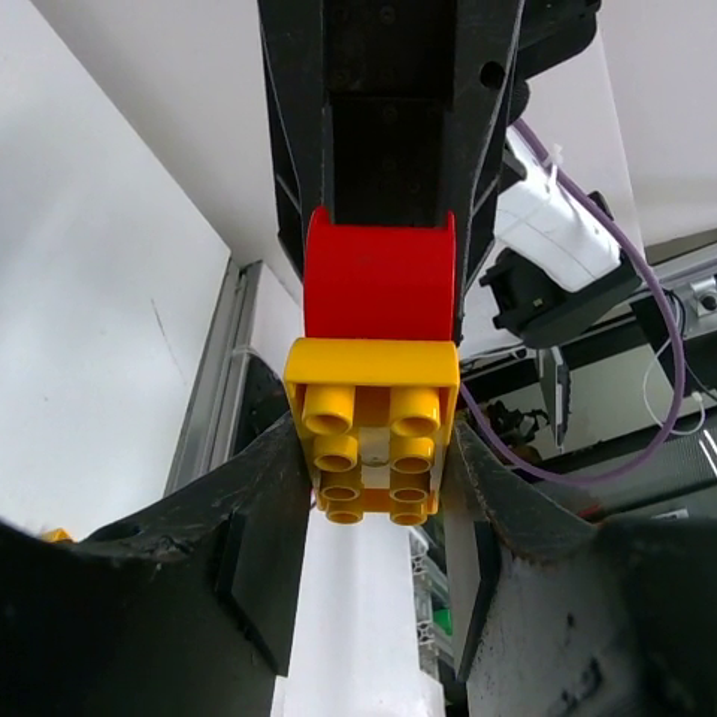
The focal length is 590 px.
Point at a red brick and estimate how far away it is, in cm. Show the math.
Location: (380, 277)
Opposite edges: (305, 272), (455, 278)
Apparent size = √((455 - 305)² + (278 - 272)²) = 150 px
True size ≈ 3.1 cm
Distance = focal length × true size / apparent size = 590 × 3.1 / 150 = 12.2 cm
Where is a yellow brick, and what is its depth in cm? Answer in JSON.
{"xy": [375, 427], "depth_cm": 11.8}
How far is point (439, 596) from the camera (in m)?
1.087
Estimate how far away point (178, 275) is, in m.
0.683
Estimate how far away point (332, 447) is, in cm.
11.9
